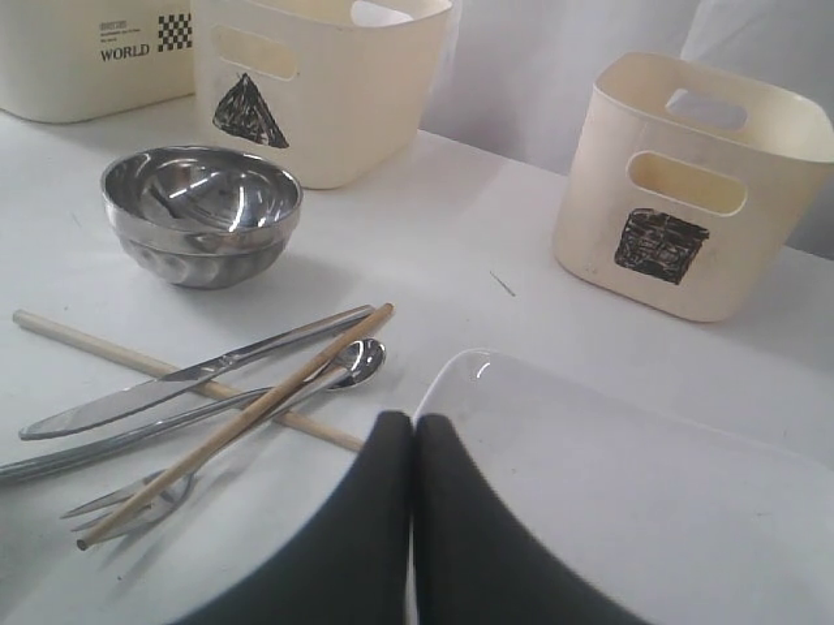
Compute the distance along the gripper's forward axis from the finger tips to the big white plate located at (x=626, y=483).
About 187 millimeters.
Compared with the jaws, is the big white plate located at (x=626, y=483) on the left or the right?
Right.
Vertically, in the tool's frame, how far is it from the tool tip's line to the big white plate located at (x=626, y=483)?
Down: 151 millimeters.
